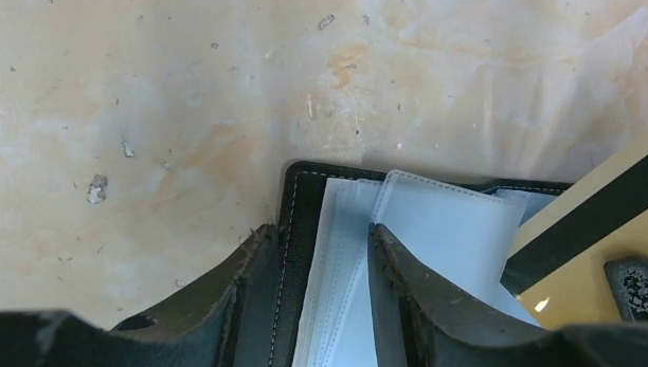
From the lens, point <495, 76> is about 6.4 in away.
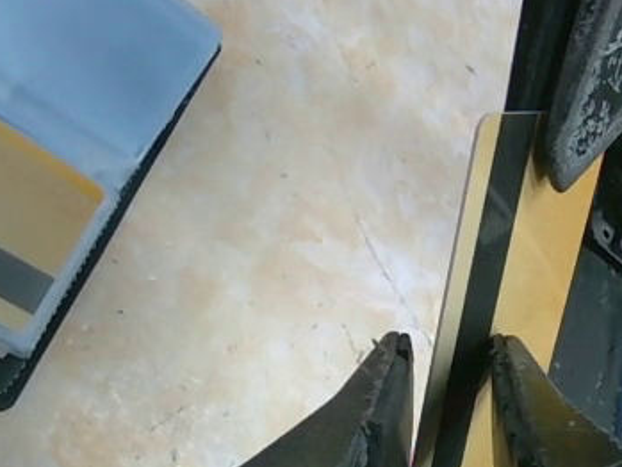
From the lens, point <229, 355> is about 10.8 in away.
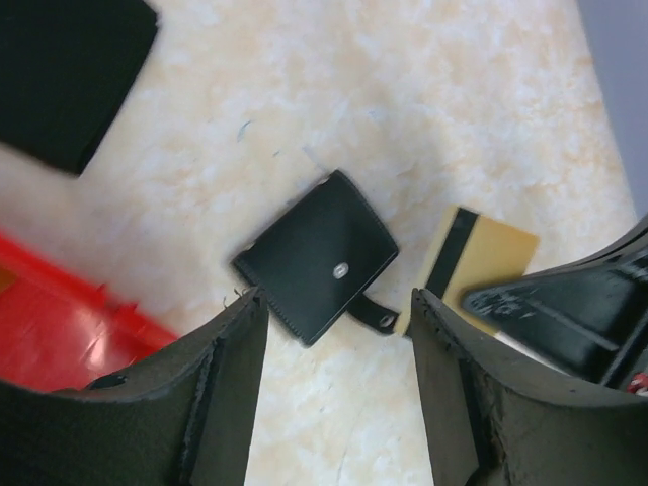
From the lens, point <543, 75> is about 17.5 in away.
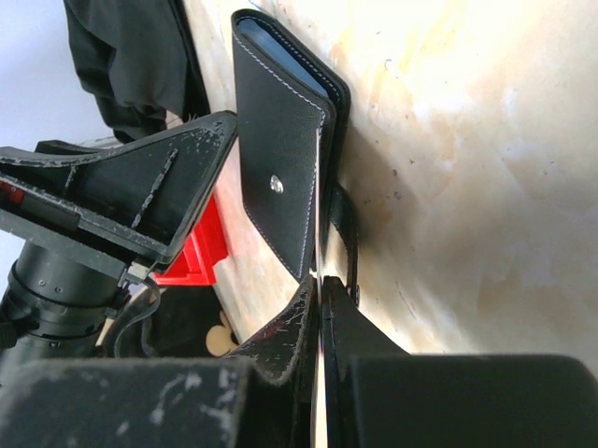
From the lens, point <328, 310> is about 4.2 in away.
